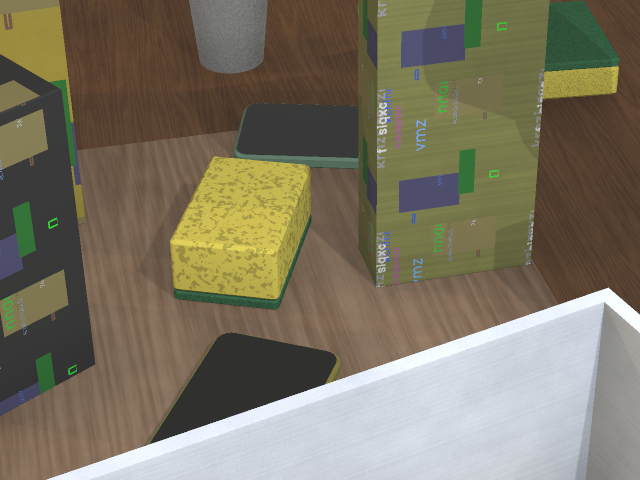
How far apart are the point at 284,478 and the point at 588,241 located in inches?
13.90

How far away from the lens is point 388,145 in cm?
83.6

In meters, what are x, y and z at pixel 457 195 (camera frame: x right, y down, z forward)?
(0.076, -0.025, 0.864)

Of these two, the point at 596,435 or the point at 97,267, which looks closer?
the point at 596,435

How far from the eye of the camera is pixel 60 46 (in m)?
0.879

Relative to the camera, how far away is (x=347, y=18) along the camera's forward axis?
3.865ft

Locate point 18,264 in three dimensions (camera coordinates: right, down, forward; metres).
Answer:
(-0.148, 0.012, 0.765)

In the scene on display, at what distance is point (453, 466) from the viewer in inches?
26.74

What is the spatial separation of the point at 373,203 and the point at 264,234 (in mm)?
63

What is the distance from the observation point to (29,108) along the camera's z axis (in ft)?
2.396

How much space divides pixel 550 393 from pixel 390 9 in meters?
0.222

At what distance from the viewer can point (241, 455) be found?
0.615 m

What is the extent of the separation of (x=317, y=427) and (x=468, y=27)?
270 millimetres

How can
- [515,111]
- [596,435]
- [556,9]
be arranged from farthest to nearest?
[556,9]
[515,111]
[596,435]

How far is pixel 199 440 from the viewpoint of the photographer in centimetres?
60.1

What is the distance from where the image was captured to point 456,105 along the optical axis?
2.729 ft

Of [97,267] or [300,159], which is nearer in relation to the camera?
[97,267]

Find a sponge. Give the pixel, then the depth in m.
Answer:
[242, 233], 0.863 m
